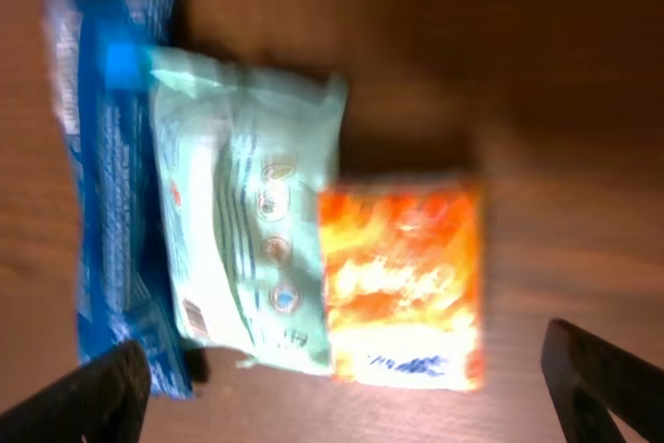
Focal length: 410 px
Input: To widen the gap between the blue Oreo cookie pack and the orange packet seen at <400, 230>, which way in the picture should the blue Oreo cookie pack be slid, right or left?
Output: left
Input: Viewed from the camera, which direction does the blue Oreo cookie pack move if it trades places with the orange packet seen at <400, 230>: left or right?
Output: right
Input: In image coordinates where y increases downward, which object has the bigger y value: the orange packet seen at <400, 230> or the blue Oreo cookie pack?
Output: the orange packet
